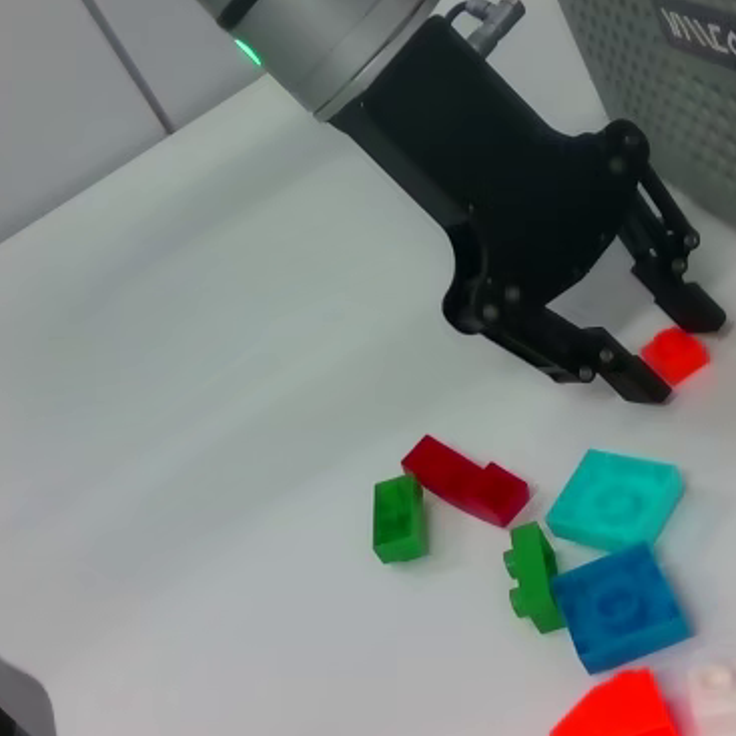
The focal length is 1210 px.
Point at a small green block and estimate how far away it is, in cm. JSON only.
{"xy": [400, 534], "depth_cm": 42.2}
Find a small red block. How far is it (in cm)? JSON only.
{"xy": [672, 353], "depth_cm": 43.0}
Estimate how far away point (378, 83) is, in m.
0.361
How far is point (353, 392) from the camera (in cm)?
51.5
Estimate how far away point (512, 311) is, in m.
0.387
